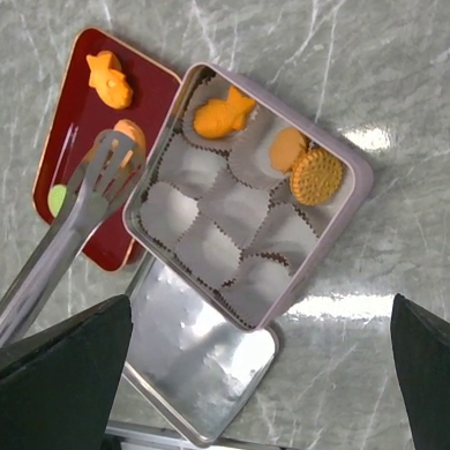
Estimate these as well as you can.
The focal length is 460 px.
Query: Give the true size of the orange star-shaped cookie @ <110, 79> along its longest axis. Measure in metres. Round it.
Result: Approximately 0.06 m
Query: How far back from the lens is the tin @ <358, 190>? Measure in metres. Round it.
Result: Approximately 0.36 m
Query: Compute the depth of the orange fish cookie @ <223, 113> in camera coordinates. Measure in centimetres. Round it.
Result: Approximately 42 cm
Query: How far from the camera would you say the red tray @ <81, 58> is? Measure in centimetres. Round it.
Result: Approximately 49 cm
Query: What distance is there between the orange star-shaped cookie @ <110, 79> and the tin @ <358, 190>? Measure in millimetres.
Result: Approximately 297 mm
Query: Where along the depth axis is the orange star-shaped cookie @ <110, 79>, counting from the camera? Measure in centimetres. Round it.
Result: Approximately 47 cm
